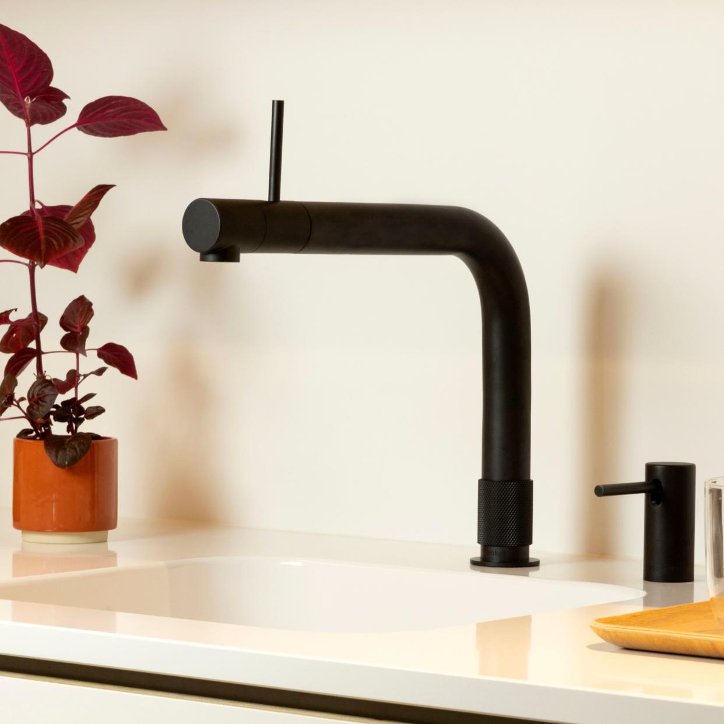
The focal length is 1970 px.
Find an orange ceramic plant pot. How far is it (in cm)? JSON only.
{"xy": [65, 494], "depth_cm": 154.1}
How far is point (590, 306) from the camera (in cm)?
151.4
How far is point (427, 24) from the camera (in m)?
1.585
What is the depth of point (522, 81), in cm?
154.1
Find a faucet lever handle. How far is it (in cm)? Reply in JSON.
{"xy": [276, 150], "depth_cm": 138.4}
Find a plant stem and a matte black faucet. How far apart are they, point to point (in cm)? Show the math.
Plant stem: at (32, 264), depth ≈ 159.1 cm
Matte black faucet: at (414, 238), depth ≈ 140.1 cm
Difference in the image plane ≈ 30.4 cm
Depth difference = 159.1 − 140.1 = 19.0 cm
Total distance = √(difference in the image plane² + depth difference²) = √(30.4² + 19.0²) = 35.8 cm
